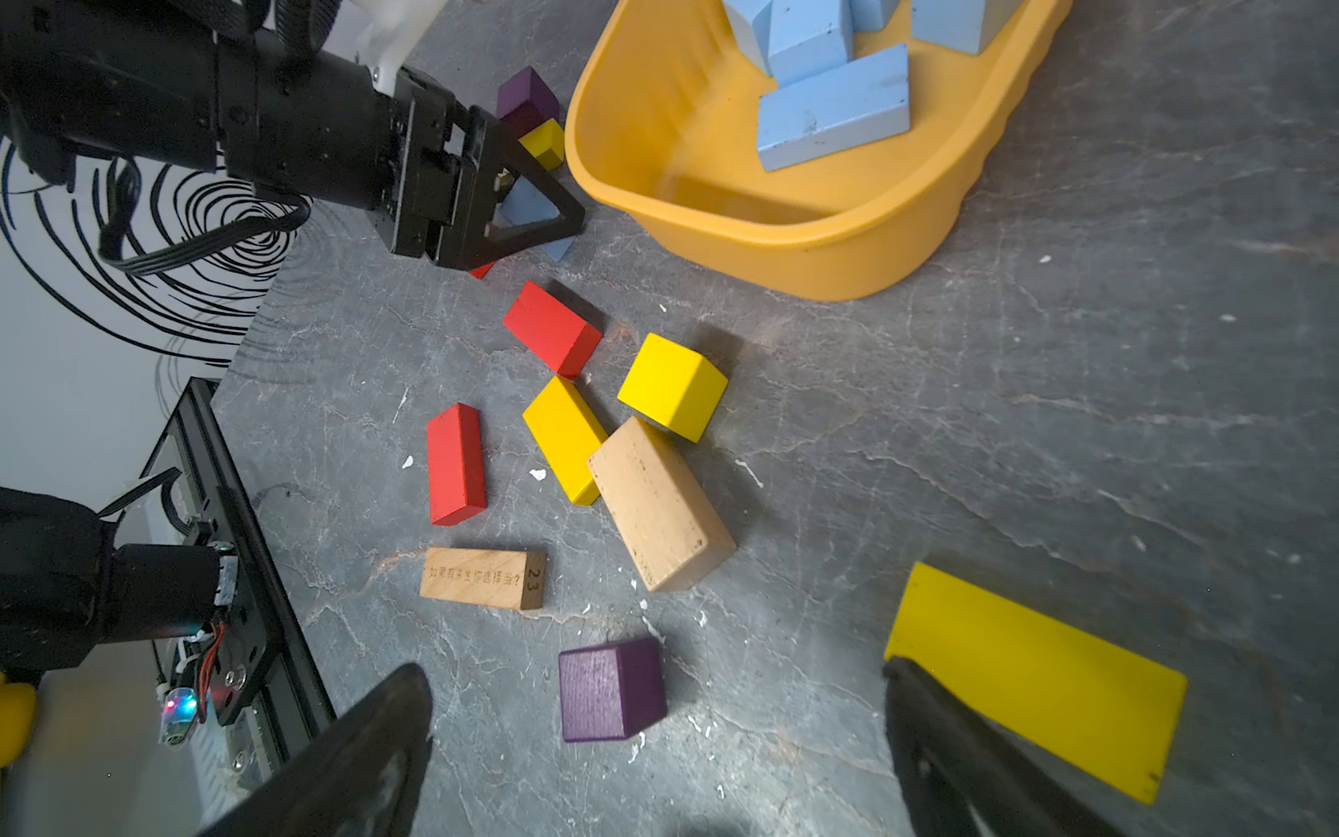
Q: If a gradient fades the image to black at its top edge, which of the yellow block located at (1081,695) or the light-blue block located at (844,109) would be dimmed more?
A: The light-blue block.
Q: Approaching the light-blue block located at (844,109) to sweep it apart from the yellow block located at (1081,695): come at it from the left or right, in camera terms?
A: Right.
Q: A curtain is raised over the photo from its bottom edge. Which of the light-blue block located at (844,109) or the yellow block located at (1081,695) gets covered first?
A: The yellow block.
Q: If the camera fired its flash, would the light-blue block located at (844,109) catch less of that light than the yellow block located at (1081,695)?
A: Yes.
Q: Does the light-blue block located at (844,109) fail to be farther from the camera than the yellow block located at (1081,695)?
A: No.
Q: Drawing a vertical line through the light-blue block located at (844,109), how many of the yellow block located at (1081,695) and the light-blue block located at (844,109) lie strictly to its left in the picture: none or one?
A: None.
